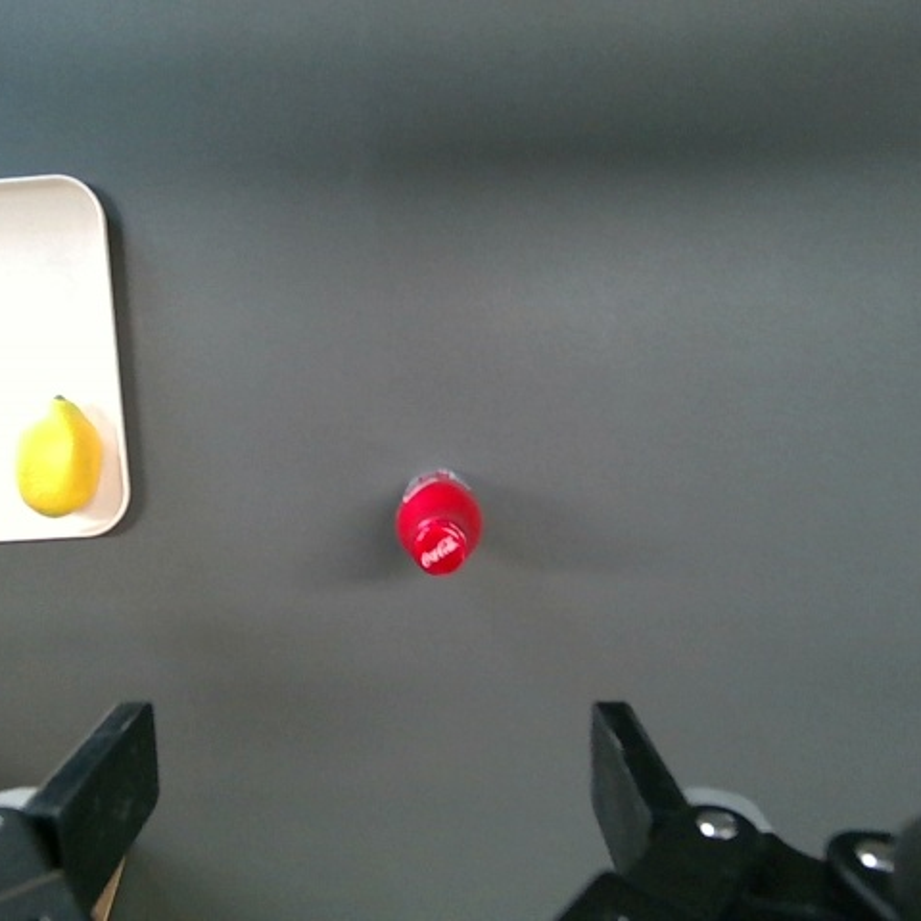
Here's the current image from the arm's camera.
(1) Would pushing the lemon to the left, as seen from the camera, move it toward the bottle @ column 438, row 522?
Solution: No.
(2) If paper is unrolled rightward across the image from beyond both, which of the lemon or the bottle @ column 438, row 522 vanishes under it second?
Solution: The bottle.
